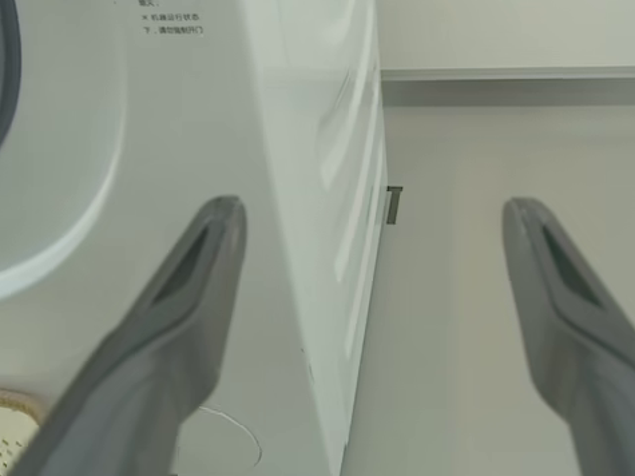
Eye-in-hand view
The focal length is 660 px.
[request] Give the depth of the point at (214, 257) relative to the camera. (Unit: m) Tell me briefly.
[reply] About 0.093 m from the camera.
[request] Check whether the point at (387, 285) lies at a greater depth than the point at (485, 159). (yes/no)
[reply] No.
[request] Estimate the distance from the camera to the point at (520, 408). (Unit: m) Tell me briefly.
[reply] I'd say 0.609 m.
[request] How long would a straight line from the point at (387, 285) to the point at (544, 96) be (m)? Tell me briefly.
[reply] Roughly 0.538 m in a straight line.
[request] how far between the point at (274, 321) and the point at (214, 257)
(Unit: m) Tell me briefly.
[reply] Roughly 0.326 m.
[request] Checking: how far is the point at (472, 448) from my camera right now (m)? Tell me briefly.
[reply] Looks like 0.584 m.
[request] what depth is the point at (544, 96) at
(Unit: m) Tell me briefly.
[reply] The depth is 1.095 m.
